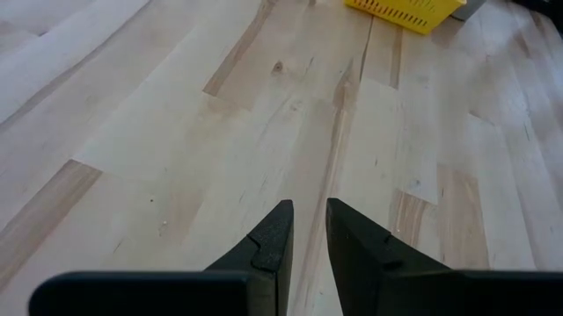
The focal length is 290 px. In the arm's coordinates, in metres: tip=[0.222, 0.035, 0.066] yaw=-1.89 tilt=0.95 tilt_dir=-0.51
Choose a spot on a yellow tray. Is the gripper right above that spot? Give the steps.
Yellow tray: pixel (419, 14)
Spot straight below the gripper: (268, 261)
Error right in the image ≈ 0.188 m
Error up in the image ≈ 0.319 m
Image right, in the arm's axes = (cos(yaw), sin(yaw)) = (cos(-1.89), sin(-1.89)) = (-0.314, -0.949)
Image up, in the arm's axes = (-sin(yaw), cos(yaw)) = (0.949, -0.314)
Move = error right × image right + error up × image up = 0.188 × (-0.314, -0.949) + 0.319 × (0.949, -0.314) = (0.244, -0.279) m
New position = tip + move = (0.222, 0.035) + (0.244, -0.279) = (0.466, -0.244) m
Length of the move = √(0.244² + (-0.279)²) = 0.371 m
Lined up (within 0.02 m)? 0.371 ≥ 0.02, so no
